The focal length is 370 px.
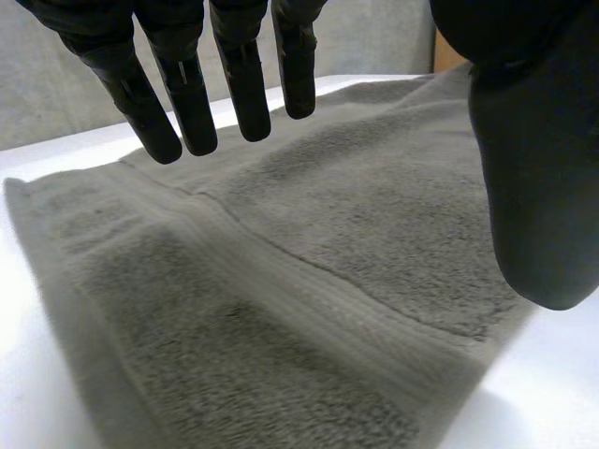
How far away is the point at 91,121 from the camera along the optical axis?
0.63 metres

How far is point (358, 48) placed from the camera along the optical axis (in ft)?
3.48

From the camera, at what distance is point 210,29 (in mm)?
734

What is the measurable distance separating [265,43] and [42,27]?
436 mm

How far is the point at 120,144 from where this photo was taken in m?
0.52

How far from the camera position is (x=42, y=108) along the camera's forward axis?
1.897 feet

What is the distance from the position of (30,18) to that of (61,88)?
0.10 metres

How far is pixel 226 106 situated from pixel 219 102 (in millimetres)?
62

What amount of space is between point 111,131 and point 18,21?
0.19 meters

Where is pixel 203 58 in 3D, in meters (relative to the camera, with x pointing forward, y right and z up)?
(0.741, -0.196, 0.343)

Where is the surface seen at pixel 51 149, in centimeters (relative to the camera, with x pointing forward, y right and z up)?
(53.5, -36.5, 11.5)

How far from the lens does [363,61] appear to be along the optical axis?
3.579 feet

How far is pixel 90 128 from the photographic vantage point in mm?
631

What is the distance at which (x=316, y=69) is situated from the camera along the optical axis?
0.97 metres

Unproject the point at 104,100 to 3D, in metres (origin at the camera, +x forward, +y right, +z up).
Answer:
(0.636, -0.342, 0.222)

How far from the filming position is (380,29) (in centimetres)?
110.5
